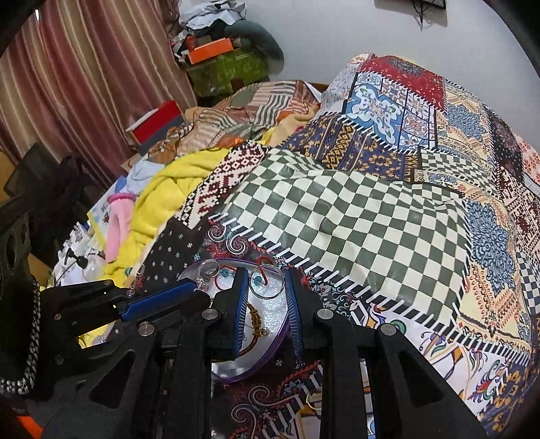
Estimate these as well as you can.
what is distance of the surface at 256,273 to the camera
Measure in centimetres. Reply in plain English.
The z-distance from the camera to the surface at 256,273 is 16.0 cm.
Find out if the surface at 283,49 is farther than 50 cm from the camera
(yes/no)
Yes.
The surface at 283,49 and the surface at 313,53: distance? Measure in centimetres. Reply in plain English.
A string stretched from the surface at 283,49 to the surface at 313,53 would measure 23.2 cm.
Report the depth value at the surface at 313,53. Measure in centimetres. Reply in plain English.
From where the picture was taken, the surface at 313,53 is about 102.4 cm away.
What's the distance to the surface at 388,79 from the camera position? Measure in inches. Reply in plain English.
The camera is separated from the surface at 388,79 by 13.3 in.
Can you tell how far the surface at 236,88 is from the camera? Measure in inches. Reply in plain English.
From the viewpoint of this photo, the surface at 236,88 is 37.1 in away.
